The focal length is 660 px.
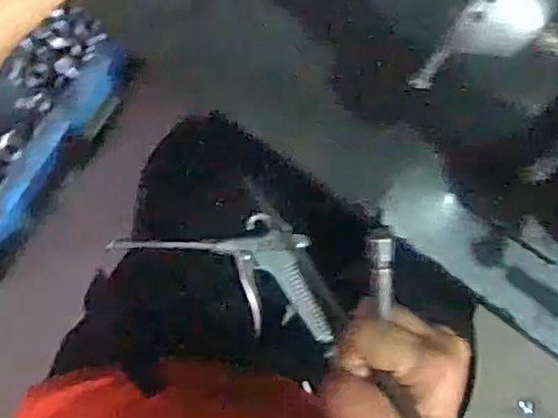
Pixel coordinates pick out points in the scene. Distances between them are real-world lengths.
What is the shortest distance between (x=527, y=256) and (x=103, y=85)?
1.360ft

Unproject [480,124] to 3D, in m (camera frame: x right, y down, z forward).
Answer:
(0.137, -0.057, 0.457)

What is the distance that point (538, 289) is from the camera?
0.486 metres

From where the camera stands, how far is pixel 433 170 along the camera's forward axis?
47.6cm

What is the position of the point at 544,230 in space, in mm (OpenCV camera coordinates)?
(188, 15, 477)

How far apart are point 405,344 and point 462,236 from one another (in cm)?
17.9

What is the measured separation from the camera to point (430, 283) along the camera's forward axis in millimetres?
584

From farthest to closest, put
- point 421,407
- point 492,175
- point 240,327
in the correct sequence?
point 240,327, point 492,175, point 421,407

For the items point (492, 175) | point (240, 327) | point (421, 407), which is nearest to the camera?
point (421, 407)

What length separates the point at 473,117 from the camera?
45.8 cm

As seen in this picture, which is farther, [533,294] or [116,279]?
[116,279]

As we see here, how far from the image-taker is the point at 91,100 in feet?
2.094

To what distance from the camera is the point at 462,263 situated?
48.3 centimetres

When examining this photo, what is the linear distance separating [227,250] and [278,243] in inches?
1.76

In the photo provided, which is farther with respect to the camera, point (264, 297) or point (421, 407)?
point (264, 297)

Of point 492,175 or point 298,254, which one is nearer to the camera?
point 492,175

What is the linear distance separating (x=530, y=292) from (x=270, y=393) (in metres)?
0.203

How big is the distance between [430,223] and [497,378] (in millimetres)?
777

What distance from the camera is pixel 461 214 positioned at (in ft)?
1.569

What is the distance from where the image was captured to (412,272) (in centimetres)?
58.8

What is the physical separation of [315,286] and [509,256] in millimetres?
172

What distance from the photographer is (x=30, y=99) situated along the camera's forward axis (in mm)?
624

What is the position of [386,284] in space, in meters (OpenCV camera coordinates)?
(0.052, 0.037, 0.325)
